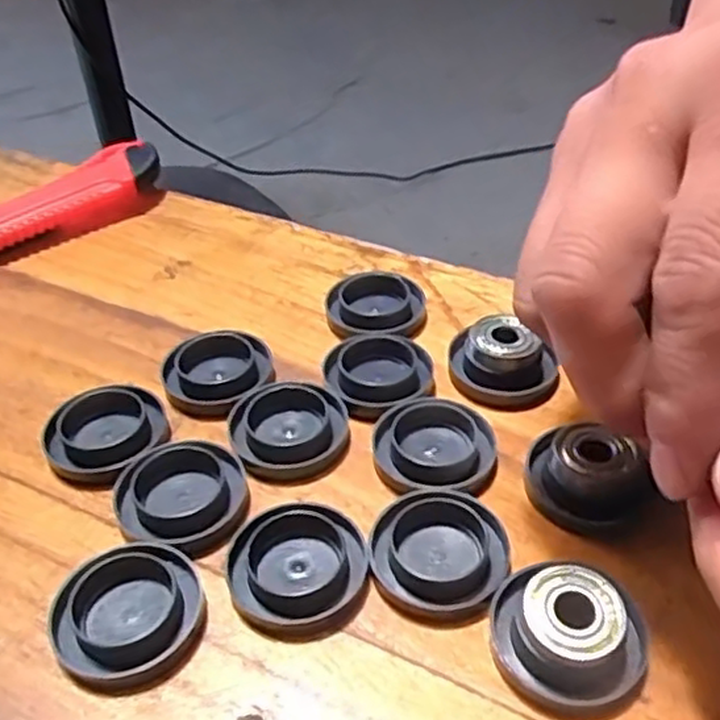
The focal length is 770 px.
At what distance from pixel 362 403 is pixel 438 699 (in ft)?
0.281

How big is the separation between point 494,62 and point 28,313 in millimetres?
1956

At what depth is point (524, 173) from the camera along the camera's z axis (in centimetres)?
137.6

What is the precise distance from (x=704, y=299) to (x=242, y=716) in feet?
0.400

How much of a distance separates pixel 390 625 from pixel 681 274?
98mm

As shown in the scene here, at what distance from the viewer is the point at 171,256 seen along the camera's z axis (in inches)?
11.42

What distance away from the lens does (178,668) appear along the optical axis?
0.547 ft

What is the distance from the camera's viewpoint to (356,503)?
199 millimetres

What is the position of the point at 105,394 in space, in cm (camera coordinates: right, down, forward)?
(-7.4, 1.0, 22.3)

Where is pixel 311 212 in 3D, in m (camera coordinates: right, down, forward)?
(-0.084, -0.253, 1.323)

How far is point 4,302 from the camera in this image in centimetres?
27.1

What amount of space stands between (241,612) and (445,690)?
4.9 cm

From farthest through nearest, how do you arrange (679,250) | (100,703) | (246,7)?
(246,7) → (100,703) → (679,250)

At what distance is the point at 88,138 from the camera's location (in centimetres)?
172.2

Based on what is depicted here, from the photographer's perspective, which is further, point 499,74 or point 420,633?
point 499,74

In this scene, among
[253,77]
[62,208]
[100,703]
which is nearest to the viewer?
[100,703]

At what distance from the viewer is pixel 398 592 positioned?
0.582ft

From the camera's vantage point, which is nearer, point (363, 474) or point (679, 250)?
point (679, 250)

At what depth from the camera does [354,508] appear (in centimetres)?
19.8

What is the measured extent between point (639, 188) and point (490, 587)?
94mm

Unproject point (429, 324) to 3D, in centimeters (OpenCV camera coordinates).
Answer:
(2.3, -1.2, 25.5)

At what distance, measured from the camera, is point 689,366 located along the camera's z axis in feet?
0.438

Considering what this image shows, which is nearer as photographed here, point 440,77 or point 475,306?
point 475,306
